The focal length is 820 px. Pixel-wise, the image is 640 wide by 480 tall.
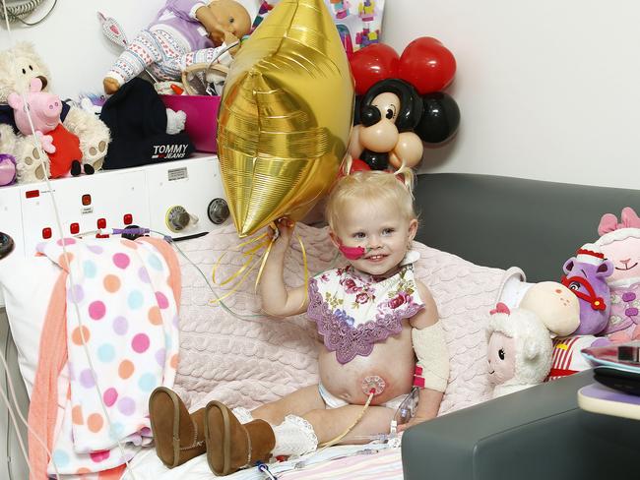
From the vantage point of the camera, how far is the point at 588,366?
4.69 ft

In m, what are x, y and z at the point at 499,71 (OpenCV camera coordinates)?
(0.47, -0.44, 2.14)

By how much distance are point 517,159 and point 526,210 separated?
0.39 m

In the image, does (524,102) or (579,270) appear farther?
(524,102)

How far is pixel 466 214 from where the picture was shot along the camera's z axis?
6.26 feet

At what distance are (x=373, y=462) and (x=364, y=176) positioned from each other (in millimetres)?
585

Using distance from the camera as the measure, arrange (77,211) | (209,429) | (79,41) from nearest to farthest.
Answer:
1. (209,429)
2. (77,211)
3. (79,41)

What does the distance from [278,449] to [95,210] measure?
674 millimetres

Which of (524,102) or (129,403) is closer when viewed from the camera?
(129,403)

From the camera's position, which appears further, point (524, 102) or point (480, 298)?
point (524, 102)

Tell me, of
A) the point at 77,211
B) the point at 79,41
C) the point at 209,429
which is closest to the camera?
the point at 209,429

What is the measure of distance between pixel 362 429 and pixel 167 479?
0.41 m

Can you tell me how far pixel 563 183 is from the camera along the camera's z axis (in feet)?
6.08

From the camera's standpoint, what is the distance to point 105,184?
1824mm

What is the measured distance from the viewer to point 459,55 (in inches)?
88.1

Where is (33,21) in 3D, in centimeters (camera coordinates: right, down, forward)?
(-71, -54, 202)

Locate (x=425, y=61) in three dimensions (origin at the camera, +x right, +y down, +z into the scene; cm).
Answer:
(27, -45, 208)

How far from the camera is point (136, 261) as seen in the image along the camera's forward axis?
1.72 meters

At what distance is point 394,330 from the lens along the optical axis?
1682 mm

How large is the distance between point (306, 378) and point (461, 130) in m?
0.86

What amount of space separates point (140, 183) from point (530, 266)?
89 cm

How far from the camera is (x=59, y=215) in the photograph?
1.74 meters

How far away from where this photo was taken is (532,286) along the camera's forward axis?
1578mm
